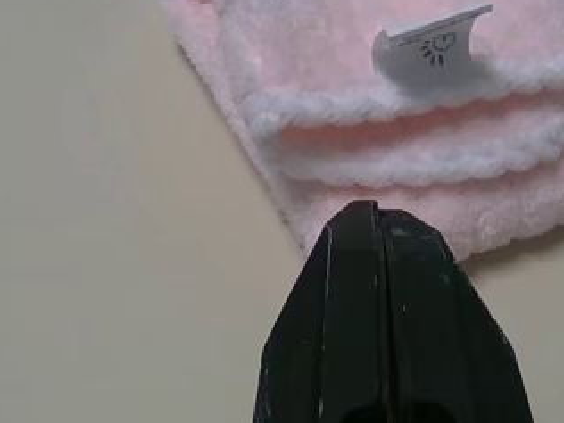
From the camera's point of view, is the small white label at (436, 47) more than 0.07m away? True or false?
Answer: true
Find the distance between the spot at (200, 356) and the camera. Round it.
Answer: 0.17m
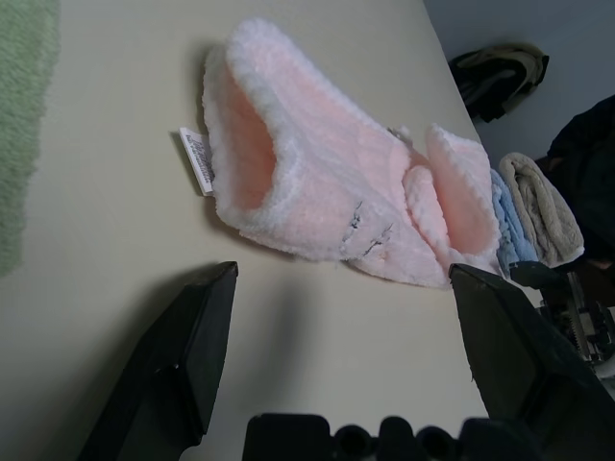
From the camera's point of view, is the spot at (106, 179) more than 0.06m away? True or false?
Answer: true
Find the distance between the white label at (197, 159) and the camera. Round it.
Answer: 0.13m
